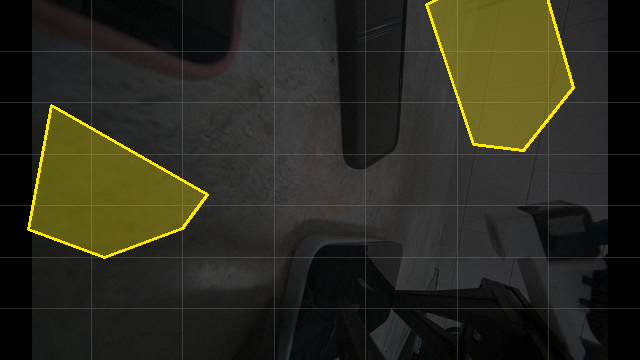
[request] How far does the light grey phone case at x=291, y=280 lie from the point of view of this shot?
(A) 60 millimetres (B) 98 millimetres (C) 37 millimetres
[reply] (B) 98 millimetres
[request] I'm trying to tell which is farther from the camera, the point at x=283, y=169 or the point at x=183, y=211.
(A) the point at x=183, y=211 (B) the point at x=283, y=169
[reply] (B) the point at x=283, y=169
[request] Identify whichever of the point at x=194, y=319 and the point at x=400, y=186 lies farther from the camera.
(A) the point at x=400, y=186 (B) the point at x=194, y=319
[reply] (A) the point at x=400, y=186
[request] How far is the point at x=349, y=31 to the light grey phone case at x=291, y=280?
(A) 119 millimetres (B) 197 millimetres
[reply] (A) 119 millimetres
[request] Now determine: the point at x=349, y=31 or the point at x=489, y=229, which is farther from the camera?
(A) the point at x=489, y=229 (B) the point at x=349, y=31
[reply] (A) the point at x=489, y=229
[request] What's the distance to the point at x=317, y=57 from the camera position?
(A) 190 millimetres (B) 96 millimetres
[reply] (B) 96 millimetres
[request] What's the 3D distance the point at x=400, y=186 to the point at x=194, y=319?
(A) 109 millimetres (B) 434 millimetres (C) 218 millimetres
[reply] (C) 218 millimetres
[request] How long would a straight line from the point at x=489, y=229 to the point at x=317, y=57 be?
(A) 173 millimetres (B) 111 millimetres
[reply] (A) 173 millimetres
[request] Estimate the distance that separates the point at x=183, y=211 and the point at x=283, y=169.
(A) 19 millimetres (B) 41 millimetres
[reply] (B) 41 millimetres
